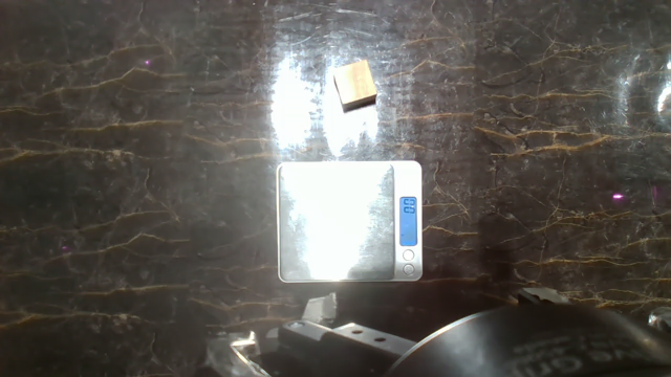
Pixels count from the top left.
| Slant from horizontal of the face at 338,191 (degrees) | 2 degrees |
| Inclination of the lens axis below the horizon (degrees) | 88 degrees |
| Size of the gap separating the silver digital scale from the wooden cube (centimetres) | 4.6 centimetres |
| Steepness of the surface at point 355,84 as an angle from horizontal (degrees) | 6 degrees |
